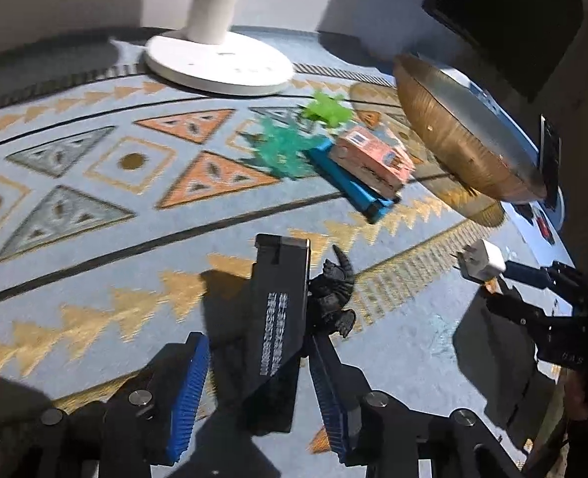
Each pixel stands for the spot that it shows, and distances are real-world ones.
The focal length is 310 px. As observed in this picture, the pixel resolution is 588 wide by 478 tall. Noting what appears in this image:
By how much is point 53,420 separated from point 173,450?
35 mm

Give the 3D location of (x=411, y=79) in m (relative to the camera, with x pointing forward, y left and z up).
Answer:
(0.281, -0.131, 0.173)

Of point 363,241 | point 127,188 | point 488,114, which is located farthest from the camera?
point 488,114

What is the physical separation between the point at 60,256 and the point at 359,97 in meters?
0.363

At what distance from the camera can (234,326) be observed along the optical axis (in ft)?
0.446

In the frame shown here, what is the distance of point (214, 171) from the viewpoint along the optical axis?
0.615 ft

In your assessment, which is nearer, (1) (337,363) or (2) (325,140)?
(1) (337,363)

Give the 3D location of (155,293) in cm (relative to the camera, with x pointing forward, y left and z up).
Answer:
(13.0, 6.4, -2.5)

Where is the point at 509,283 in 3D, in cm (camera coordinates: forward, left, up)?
(26.2, -23.0, -4.1)

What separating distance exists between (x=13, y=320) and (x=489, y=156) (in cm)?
37.7

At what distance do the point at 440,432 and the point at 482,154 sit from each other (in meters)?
0.274

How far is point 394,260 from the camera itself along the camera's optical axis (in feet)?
0.664

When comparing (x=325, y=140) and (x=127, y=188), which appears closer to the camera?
(x=127, y=188)

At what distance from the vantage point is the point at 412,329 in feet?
0.575

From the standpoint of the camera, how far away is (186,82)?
0.227 meters

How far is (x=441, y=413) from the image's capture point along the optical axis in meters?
0.149

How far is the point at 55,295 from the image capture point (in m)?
0.108

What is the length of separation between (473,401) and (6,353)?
10.78 inches

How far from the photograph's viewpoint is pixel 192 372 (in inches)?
3.48

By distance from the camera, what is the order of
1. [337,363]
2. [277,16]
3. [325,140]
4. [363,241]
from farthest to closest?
[277,16], [325,140], [363,241], [337,363]

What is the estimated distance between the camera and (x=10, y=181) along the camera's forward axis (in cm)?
12.6

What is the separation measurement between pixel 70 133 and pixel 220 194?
122 mm

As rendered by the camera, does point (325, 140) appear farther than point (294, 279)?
Yes
